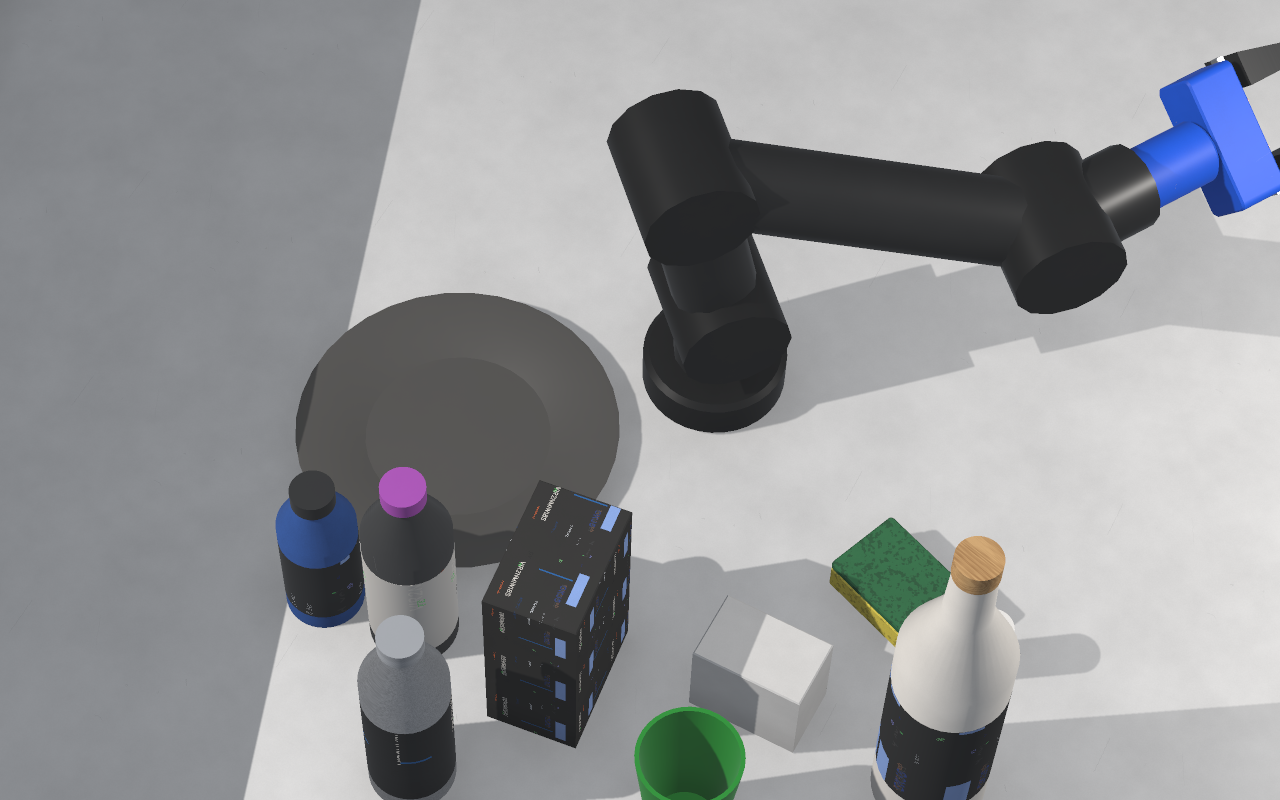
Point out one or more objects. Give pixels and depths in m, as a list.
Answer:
- box (557, 613): 1.907 m

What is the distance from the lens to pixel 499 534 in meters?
2.109

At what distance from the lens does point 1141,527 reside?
2.136 meters

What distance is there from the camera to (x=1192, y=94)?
204.0 centimetres

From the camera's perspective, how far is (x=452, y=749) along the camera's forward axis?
1983mm

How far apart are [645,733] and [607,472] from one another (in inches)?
10.22

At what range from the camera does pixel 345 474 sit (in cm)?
213.4

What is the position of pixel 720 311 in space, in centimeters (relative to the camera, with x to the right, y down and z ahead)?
(5.4, -6.0, 206.9)

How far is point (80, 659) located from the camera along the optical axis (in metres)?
2.064

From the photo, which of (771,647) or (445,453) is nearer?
(771,647)

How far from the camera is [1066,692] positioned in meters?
2.066

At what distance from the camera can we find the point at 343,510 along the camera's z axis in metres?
2.001

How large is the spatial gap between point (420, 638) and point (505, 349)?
0.376m

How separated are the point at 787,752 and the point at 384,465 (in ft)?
1.157

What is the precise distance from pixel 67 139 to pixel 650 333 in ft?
1.569

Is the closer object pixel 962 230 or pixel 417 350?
pixel 962 230

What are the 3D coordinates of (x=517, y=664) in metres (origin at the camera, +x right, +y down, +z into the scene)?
(-0.079, 0.170, 1.965)

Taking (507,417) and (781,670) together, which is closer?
(781,670)
